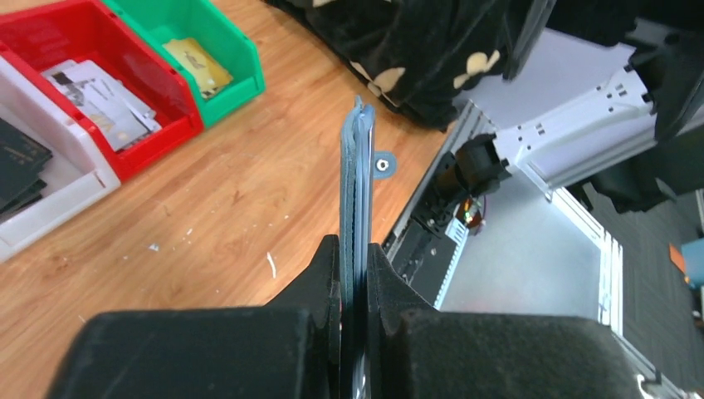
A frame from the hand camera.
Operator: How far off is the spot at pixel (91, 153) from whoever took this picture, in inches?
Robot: That's 13.7 inches.
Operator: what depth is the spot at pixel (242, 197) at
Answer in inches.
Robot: It's 18.7 inches away.
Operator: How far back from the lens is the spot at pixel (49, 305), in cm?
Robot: Somewhere near 33.6 centimetres.
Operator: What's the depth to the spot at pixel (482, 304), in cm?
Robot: I'd estimate 61.7 centimetres.
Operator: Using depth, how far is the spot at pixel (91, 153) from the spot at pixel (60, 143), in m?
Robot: ~0.050 metres
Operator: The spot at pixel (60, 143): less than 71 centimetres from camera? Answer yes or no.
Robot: Yes.
